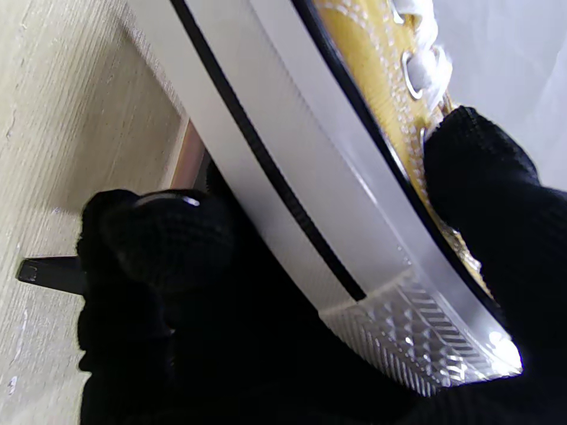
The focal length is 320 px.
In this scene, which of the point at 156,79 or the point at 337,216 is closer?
the point at 337,216

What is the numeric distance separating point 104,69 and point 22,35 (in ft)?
0.283

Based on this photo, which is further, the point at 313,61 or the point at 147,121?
the point at 147,121

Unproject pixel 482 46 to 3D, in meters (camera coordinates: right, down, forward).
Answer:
(0.327, -0.273, 0.522)

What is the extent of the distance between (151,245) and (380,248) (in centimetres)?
4.2

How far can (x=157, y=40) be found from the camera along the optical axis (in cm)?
6.1

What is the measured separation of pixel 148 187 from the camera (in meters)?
0.421

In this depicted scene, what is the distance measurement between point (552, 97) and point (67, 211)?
685 mm

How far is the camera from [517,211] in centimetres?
6.1

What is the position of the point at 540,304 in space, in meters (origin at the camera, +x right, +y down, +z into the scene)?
(0.046, 0.016, 0.057)

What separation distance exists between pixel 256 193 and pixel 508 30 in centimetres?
66.3

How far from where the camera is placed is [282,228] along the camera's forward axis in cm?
6.5

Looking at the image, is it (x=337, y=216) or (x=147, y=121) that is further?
(x=147, y=121)

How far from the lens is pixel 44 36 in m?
0.196

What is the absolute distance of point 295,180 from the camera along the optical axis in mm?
61

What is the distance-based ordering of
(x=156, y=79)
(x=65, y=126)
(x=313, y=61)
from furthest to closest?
(x=156, y=79) → (x=65, y=126) → (x=313, y=61)

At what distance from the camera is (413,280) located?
6.4 cm

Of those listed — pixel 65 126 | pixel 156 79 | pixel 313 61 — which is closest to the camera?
pixel 313 61

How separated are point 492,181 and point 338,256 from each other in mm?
36

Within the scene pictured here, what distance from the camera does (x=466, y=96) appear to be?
514 mm

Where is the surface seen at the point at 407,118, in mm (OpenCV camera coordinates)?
(29, -22, 76)

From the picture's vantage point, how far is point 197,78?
0.061m

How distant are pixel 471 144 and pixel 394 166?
0.026 meters
